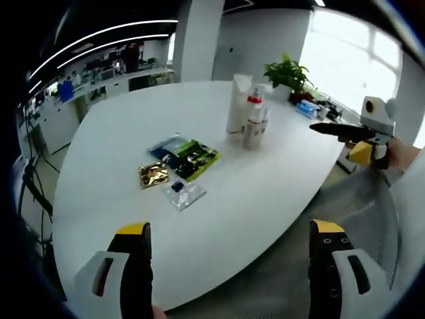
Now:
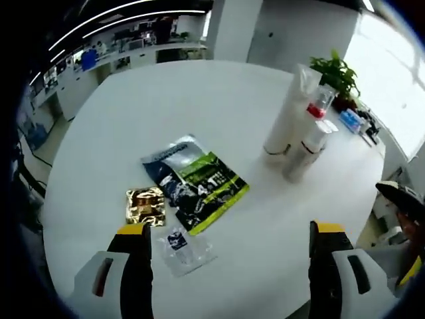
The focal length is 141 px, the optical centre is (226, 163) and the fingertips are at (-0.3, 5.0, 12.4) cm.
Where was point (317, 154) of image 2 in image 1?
[262, 125]
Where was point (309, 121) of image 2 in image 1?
[250, 106]
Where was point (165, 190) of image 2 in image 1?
[166, 162]
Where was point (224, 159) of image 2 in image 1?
[201, 141]
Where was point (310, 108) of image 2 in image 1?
[250, 99]
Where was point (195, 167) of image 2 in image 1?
[183, 148]
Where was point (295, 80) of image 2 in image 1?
[234, 84]
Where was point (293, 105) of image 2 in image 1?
[237, 99]
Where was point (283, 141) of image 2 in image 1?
[238, 124]
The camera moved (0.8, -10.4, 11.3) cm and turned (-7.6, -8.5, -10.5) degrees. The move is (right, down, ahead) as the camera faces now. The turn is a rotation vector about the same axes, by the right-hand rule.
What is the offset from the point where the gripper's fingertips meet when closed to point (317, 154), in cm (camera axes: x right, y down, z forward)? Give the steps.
Same point in image 1: (262, 125)
Lens distortion: noticeable, but triangulation still works here
Corrected for the turn = (262, 125) rotated by (7.6, 8.5, 10.5) degrees = (296, 111)
Parallax in y = 111 − 154 = -43 px
Pixels from centre = 111 − 163 = -52 px
Depth = (focal length × move down − pixels from centre × move ahead) ÷ parallax = (141 × (-10.4) − (-52) × 11.3) ÷ (-43) = (-1466.4 − (-587.6)) ÷ (-43) = -878.8 ÷ (-43) = 20.4 cm
Right of the camera ≈ 15.4 cm
Down from the camera ≈ -1.6 cm
From the fingertips = (right, down, depth) − fingertips = (15.4, -1.6, 20.4) − (-0.3, 5.0, 12.4) = (15.7, -6.6, 8.0) cm
Between the fingers? no
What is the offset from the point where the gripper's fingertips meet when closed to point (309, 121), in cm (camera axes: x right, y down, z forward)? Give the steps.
Same point in image 1: (250, 106)
Lens distortion: noticeable, but triangulation still works here
Corrected for the turn = (250, 106) rotated by (7.6, 8.5, 10.5) degrees = (288, 88)
Parallax in y = 88 − 121 = -33 px
Pixels from centre = 88 − 163 = -75 px
Depth = (focal length × move down − pixels from centre × move ahead) ÷ parallax = (141 × (-10.4) − (-75) × 11.3) ÷ (-33) = (-1466.4 − (-847.5)) ÷ (-33) = -618.9 ÷ (-33) = 18.8 cm
Right of the camera ≈ 13.0 cm
Down from the camera ≈ -6.7 cm
From the fingertips = (right, down, depth) − fingertips = (13.0, -6.7, 18.8) − (-0.3, 5.0, 12.4) = (13.3, -11.7, 6.4) cm
Between the fingers? no
